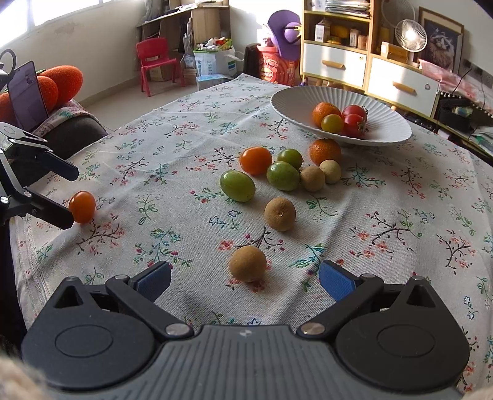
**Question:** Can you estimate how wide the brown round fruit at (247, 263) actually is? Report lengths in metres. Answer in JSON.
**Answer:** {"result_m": 0.024}

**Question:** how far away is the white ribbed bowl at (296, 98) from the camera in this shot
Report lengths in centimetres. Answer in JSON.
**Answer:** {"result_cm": 33.3}

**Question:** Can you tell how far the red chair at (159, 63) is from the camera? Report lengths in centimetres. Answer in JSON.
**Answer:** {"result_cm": 151.4}

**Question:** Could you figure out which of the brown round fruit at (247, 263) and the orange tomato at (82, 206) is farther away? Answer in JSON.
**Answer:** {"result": "orange tomato"}

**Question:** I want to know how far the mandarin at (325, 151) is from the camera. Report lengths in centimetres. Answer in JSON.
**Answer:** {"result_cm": 23.7}

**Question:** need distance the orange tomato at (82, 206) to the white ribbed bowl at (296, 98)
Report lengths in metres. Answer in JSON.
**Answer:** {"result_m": 0.336}

